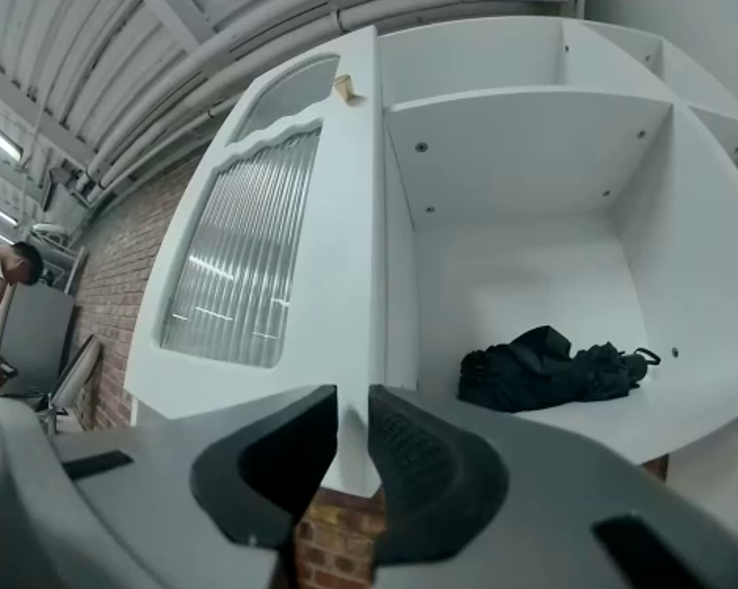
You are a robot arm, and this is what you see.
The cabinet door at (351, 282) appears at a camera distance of 14 cm.
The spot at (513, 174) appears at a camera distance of 28 cm.
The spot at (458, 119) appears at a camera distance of 21 cm.
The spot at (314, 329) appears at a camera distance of 14 cm.
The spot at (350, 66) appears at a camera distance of 24 cm.
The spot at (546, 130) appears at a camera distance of 21 cm.
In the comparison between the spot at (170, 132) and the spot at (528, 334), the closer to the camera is the spot at (528, 334).
